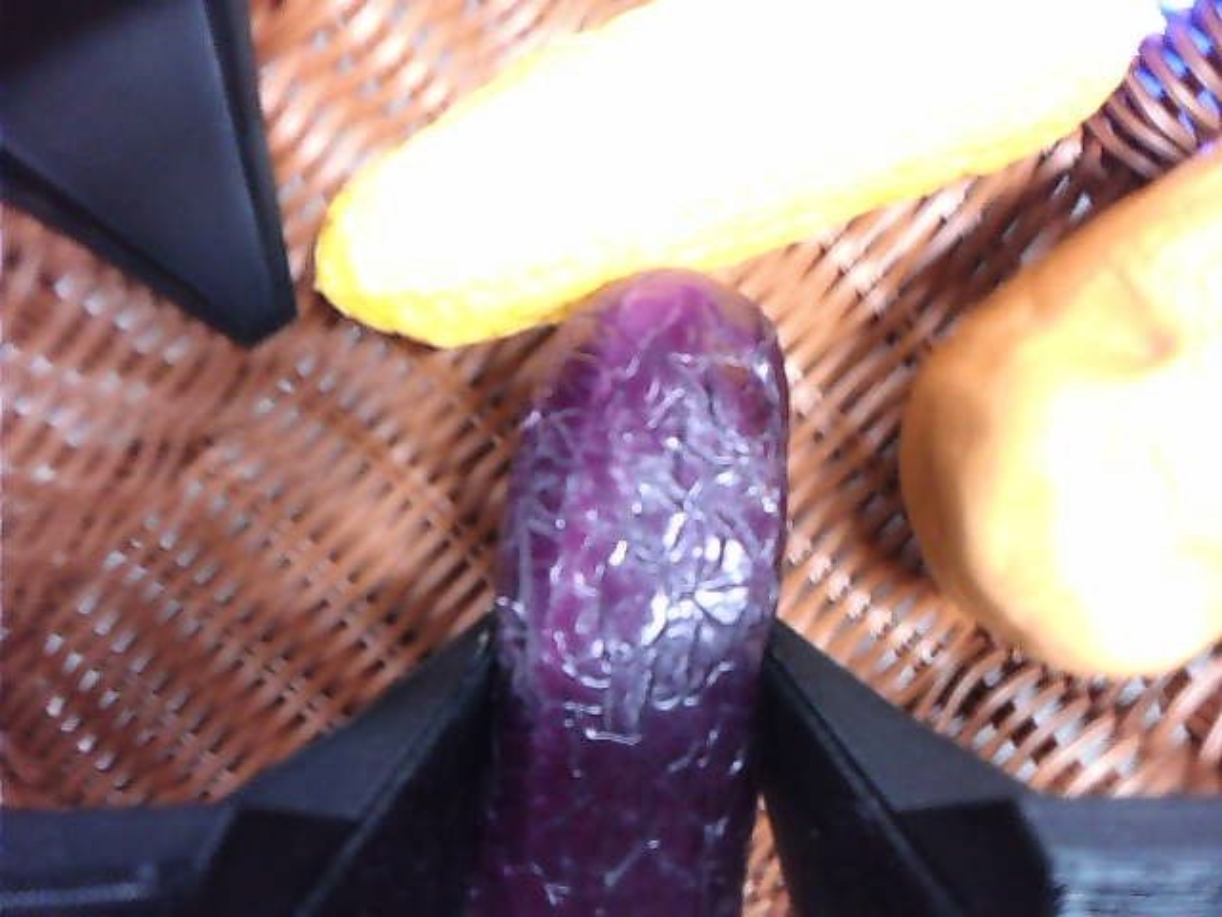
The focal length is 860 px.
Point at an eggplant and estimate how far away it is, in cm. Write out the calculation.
Location: (640, 593)
Edges: (496, 588), (774, 610)
Span in the image = sqrt((774 - 496)**2 + (610 - 588)**2) = 279 px
Physical span ~ 3.2 cm
Distance = focal length * physical span / span in the image = 860 * 3.2 / 279 = 9.9 cm
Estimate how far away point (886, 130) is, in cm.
11.9
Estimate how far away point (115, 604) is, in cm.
17.3
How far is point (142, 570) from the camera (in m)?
0.172
